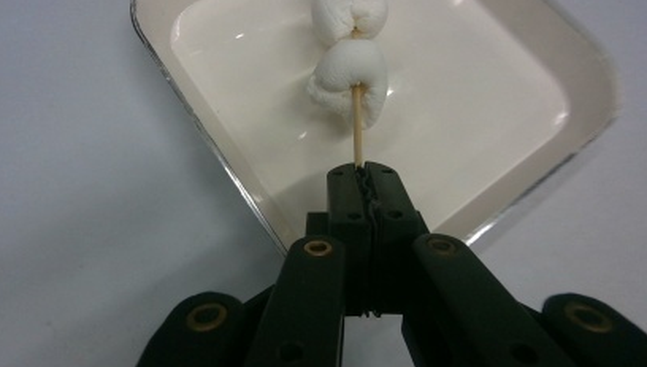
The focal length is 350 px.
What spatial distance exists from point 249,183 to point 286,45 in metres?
0.065

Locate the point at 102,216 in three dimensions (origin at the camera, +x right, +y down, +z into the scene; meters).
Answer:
(-0.076, 0.011, 0.118)

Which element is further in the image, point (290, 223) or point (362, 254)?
point (290, 223)

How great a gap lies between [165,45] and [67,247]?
3.26 inches

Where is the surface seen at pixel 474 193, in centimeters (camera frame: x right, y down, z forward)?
(5.8, 0.4, 13.1)

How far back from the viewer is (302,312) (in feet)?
0.175

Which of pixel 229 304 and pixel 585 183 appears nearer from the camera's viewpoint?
pixel 229 304

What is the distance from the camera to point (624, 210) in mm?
136

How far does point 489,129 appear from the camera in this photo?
141 mm

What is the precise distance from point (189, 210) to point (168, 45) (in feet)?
0.229

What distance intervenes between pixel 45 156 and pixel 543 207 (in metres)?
0.187

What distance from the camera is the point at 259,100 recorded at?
13.7cm

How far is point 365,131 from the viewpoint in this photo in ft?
0.446

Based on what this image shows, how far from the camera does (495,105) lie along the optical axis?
0.476 ft

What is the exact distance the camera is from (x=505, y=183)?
0.437 ft

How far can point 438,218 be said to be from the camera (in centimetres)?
12.6

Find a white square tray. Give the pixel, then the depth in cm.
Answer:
[219, 158], 11.0 cm

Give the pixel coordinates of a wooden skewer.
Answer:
[357, 132]

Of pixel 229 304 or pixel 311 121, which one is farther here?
pixel 311 121
